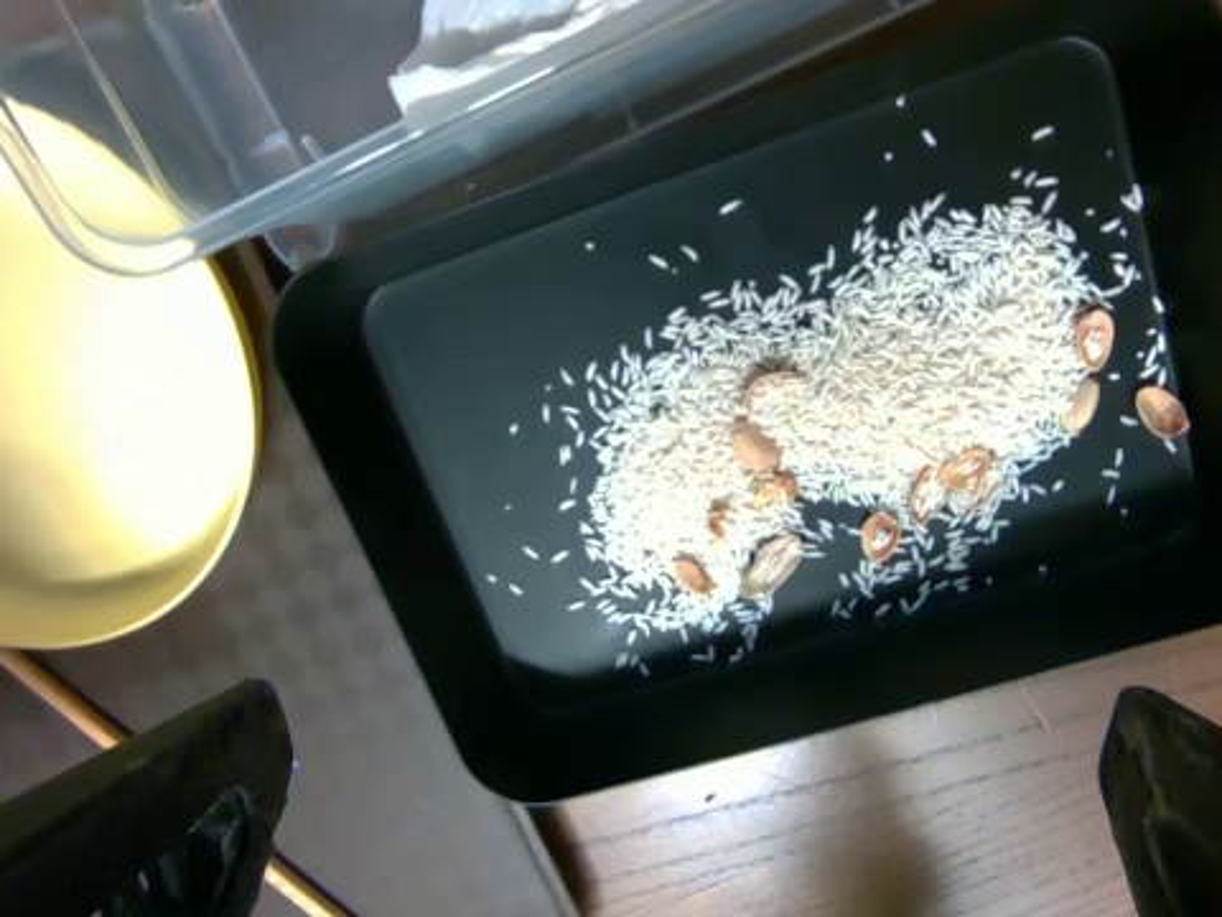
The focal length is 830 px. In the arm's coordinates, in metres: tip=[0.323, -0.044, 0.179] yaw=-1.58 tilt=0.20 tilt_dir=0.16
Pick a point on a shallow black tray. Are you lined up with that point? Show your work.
Shallow black tray: pixel (434, 322)
Spot straight below the gripper: (708, 432)
Gap right in the image ~ -0.091 m
Gap up in the image ~ 0.036 m
Image right, in the arm's axes = (cos(yaw), sin(yaw)) = (cos(-1.58), sin(-1.58)) = (-0.009, -1.000)
Image up, in the arm's axes = (-sin(yaw), cos(yaw)) = (1.000, -0.009)
Move = gap right * image right + gap up * image up = -0.091 * (-0.009, -1.000) + 0.036 * (1.000, -0.009) = (0.037, 0.091) m
Goal = tip + move = (0.323, -0.044) + (0.037, 0.091) = (0.360, 0.047) m
Length of the move = sqrt(0.037**2 + 0.091**2) = 0.098 m
Lined up (within 0.02 m)? 0.098 >= 0.02, so no
